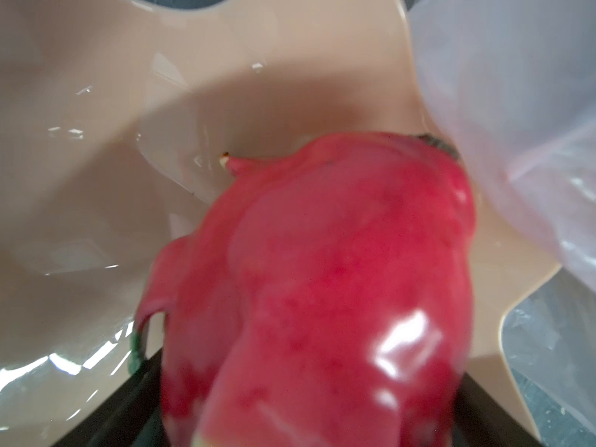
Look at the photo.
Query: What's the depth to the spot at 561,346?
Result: 17.7 centimetres
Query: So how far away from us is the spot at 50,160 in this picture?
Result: 7.5 centimetres
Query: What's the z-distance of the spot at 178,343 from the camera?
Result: 6.4 centimetres
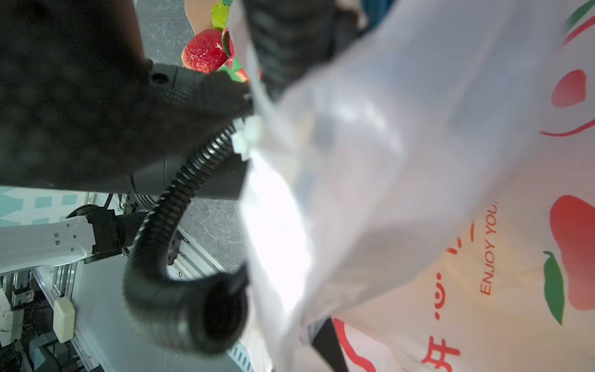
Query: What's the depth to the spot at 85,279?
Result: 77.0 centimetres
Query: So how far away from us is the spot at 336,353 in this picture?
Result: 6.9 centimetres
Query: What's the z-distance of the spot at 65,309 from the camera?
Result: 80.1 centimetres
